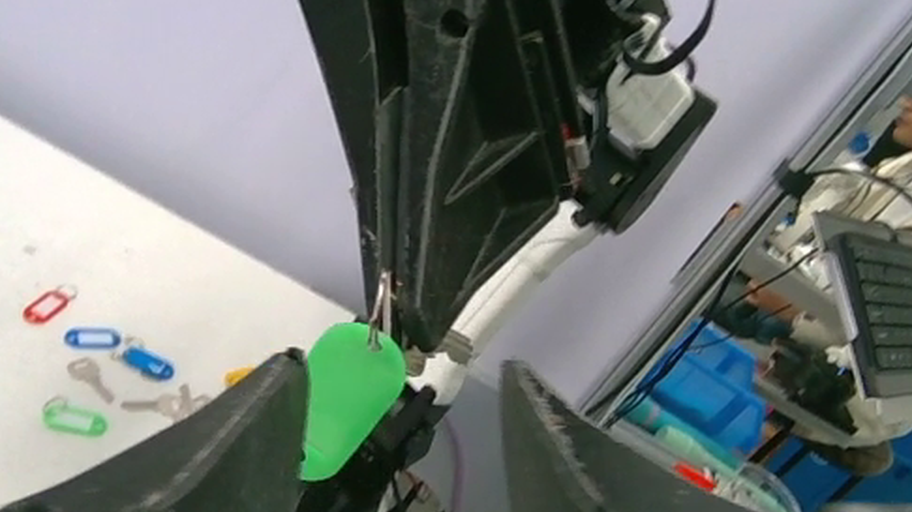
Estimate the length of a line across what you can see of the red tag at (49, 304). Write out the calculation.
True size: about 4.9 cm
Edges: (25, 322), (66, 292)
Size in the image = sqrt((66 - 25)^2 + (322 - 292)^2) = 51 px
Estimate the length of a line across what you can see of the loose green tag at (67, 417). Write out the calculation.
True size: about 5.2 cm
Edges: (43, 409), (105, 431)
Size in the image = sqrt((105 - 43)^2 + (431 - 409)^2) = 66 px
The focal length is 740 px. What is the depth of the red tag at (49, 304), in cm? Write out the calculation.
Distance from the camera = focal length * true size / size in the image = 740 * 4.9 / 51 = 71.1 cm
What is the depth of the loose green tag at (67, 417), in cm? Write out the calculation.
Distance from the camera = focal length * true size / size in the image = 740 * 5.2 / 66 = 58.3 cm
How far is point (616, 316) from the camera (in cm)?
88.7
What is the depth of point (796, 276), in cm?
80.9
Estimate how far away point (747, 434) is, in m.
1.104
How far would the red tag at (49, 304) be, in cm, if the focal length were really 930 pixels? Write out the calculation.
Distance from the camera = focal length * true size / size in the image = 930 * 4.9 / 51 = 89.4 cm
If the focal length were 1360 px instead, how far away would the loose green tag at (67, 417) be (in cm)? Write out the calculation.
Distance from the camera = focal length * true size / size in the image = 1360 * 5.2 / 66 = 107.2 cm
